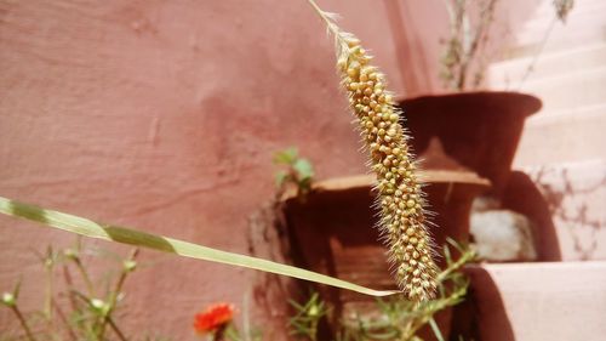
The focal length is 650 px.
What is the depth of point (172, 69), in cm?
85.1
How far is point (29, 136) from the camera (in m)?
0.695
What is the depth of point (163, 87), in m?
0.836
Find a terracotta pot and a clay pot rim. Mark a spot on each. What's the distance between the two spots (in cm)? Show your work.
Terracotta pot: pixel (355, 237), depth ≈ 85.0 cm
Clay pot rim: pixel (370, 182), depth ≈ 79.0 cm
Difference across the image ≈ 7.4 cm
Depth difference = 85.0 − 79.0 = 6.0 cm
Distance = √(difference across the image² + depth difference²) = √(7.4² + 6.0²) = 9.5 cm
